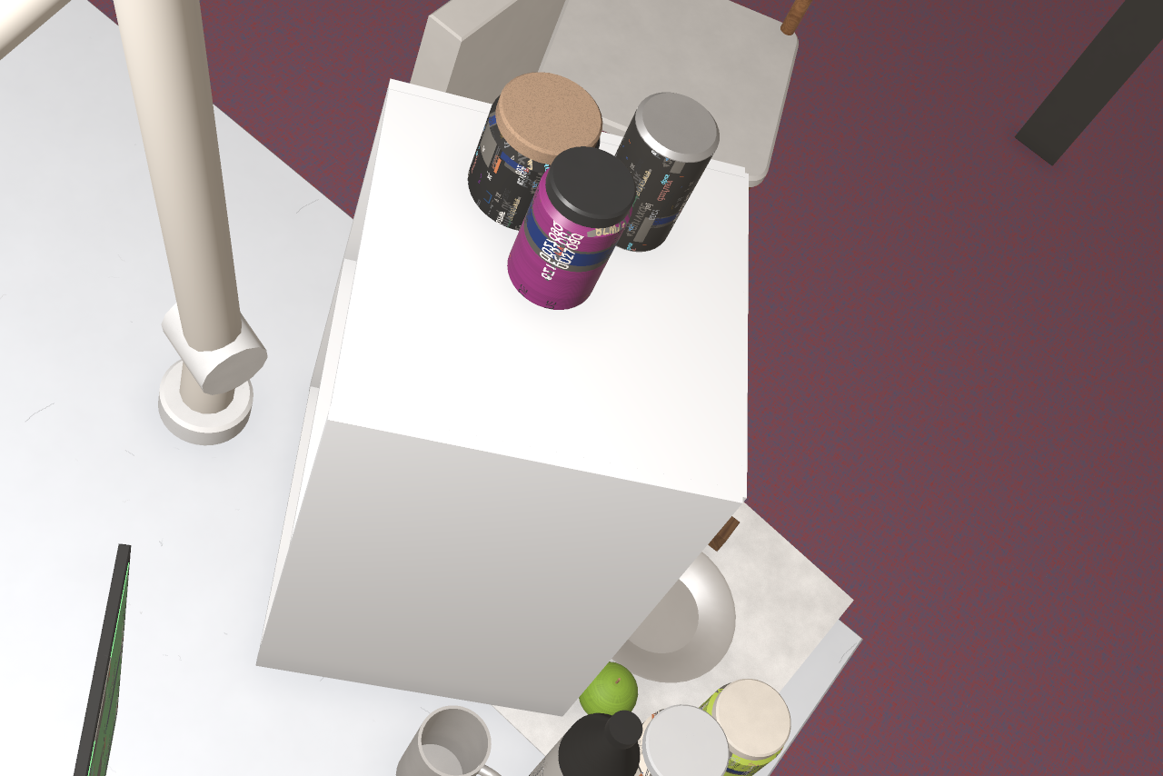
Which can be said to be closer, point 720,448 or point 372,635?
point 720,448

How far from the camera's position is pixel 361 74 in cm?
307.9

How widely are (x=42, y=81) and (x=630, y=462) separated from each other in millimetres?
987

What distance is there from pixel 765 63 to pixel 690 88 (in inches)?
7.18

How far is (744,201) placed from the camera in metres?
1.246

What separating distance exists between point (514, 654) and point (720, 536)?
0.340 m

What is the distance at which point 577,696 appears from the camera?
1.441m

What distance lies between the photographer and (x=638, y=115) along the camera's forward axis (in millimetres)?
1094

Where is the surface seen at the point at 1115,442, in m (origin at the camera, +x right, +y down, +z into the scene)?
(1.131, 0.115, 3.156)

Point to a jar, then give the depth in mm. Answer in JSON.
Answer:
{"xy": [571, 227], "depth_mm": 1045}

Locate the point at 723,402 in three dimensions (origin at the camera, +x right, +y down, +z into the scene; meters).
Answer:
(0.108, 0.011, 1.134)

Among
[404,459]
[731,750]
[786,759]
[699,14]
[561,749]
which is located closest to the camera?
[404,459]

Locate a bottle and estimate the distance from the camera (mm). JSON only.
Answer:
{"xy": [596, 748], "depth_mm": 1283}

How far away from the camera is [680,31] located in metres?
2.740

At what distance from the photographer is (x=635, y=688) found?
147.7cm

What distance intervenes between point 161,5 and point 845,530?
2101 millimetres

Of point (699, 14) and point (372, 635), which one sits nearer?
point (372, 635)

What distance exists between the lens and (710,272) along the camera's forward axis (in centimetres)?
119.6

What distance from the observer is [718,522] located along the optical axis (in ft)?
3.671
